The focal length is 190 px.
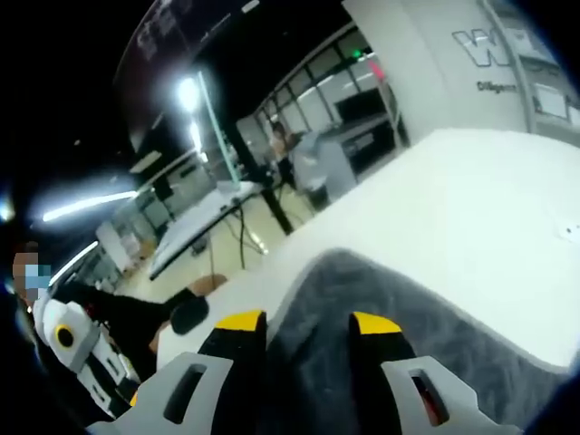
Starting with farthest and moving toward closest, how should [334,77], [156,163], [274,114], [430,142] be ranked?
[274,114] > [156,163] > [334,77] > [430,142]

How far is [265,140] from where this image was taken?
4547mm

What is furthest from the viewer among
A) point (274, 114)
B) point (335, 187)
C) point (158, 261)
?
point (274, 114)

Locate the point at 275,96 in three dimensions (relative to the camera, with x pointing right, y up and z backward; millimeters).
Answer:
(-681, 3290, -4069)

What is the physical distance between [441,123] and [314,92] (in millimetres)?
2747

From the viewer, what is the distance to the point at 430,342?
0.113 m

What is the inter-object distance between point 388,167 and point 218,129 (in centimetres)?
43.2

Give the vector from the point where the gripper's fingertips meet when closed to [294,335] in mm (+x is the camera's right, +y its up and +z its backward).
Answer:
(-19, -59, -50)

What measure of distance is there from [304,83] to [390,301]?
173.36 inches

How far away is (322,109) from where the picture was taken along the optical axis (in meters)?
3.487

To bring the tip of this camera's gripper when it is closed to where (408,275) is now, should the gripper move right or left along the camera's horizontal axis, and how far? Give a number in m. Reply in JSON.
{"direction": "right", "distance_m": 0.107}

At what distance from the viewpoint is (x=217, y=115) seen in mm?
270

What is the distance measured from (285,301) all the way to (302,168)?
2209 mm

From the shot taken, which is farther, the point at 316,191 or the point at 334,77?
the point at 334,77

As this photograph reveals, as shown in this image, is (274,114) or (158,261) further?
(274,114)

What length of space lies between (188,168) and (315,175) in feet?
10.877

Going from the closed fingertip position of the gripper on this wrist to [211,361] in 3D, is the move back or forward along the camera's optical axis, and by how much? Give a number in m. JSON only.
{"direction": "back", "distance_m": 0.077}

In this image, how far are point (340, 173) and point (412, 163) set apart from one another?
5.348 ft

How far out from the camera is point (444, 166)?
0.345 m

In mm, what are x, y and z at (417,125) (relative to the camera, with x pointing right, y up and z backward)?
(1382, 1211, -1793)

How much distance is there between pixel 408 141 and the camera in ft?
6.615

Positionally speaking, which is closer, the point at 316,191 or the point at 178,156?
the point at 316,191

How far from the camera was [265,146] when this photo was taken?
4.505 m

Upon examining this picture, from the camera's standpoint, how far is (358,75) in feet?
7.983

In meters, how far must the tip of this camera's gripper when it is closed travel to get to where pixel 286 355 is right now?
0.087

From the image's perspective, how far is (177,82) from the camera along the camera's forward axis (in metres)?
0.277

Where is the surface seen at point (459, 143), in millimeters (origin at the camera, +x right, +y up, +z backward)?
(491, 258, -414)
